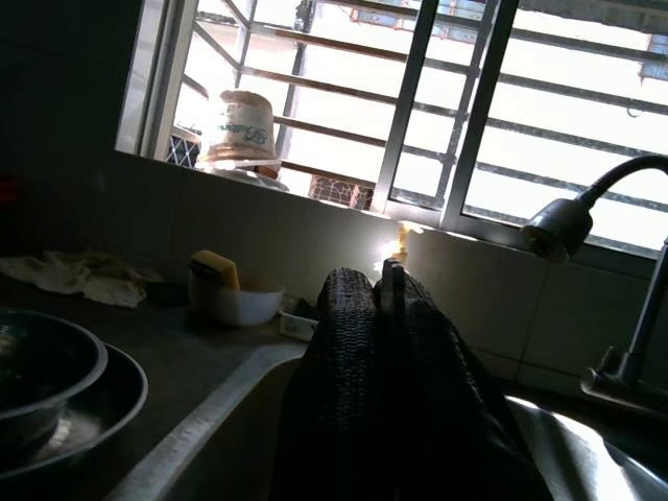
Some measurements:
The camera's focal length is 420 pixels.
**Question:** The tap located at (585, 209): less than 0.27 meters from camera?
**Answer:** No.

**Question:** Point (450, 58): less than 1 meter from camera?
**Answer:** Yes.

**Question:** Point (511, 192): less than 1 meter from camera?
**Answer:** Yes.

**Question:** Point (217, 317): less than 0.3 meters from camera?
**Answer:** No.

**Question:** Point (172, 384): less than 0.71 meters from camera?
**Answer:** Yes.

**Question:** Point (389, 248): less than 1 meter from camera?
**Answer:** Yes.

